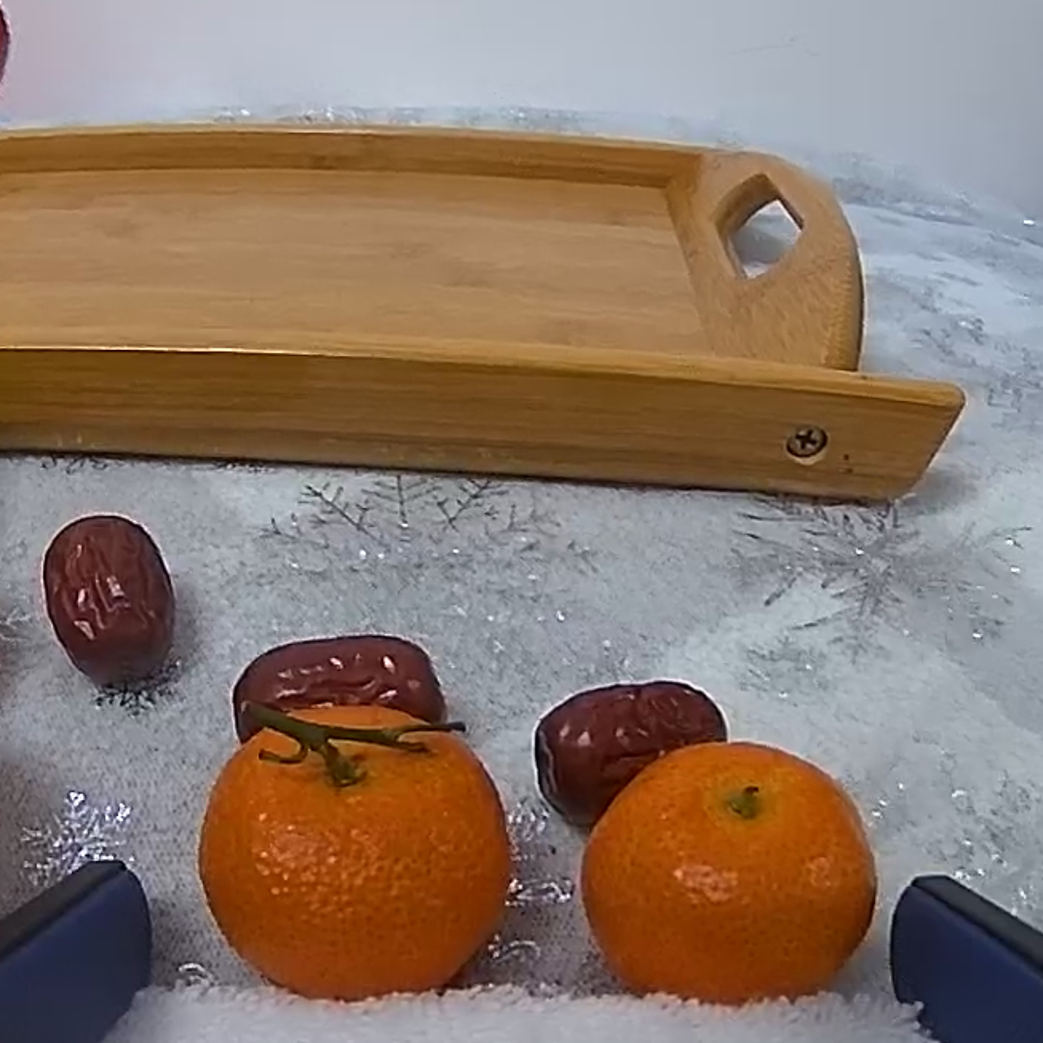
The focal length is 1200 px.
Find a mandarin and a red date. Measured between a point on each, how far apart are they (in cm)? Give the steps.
Mandarin: pixel (729, 877), depth ≈ 13.7 cm
Red date: pixel (596, 740), depth ≈ 16.6 cm
Gap across the image ≈ 1.9 cm
Depth gap = 16.6 - 13.7 = 2.9 cm
Distance = √(gap across the image² + depth gap²) = √(1.9² + 2.9²) = 3.5 cm
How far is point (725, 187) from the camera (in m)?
0.383
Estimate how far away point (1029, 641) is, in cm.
21.2
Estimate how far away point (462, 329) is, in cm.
29.4
